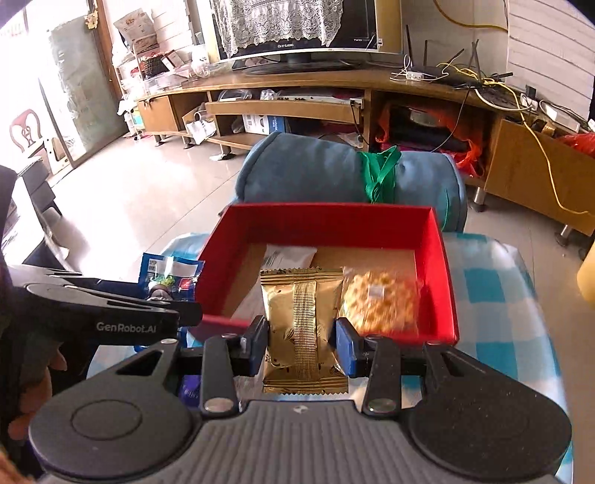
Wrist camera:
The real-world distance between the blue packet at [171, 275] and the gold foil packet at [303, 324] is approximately 13.8 centimeters.
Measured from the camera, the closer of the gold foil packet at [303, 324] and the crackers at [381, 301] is the gold foil packet.
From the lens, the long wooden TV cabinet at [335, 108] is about 75.5 centimeters away.
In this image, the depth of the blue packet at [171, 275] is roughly 21.9 centimeters.
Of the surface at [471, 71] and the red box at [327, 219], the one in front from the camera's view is the red box at [327, 219].
